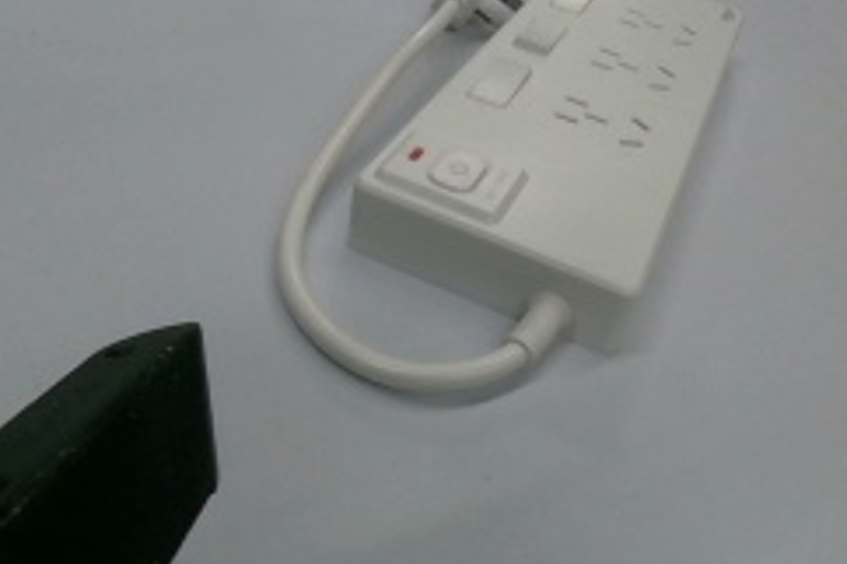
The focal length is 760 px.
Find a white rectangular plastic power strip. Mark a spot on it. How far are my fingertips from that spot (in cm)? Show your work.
Where the fingertips would meet: pixel (530, 359), depth ≈ 11.4 cm
White rectangular plastic power strip: pixel (512, 197), depth ≈ 21.8 cm
Ahead = object depth - fingertip depth = 21.8 - 11.4 = 10.4 cm
Right of the fingertips ≈ 0.4 cm
Down from the fingertips ≈ -3.9 cm
Straight-line distance = sqrt(ahead^2 + right^2 + down^2) = sqrt(10.4^2 + 0.4^2 + (-3.9)^2) = 11.1 cm
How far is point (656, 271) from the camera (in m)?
0.248
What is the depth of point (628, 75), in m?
0.281
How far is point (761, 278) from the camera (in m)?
0.254
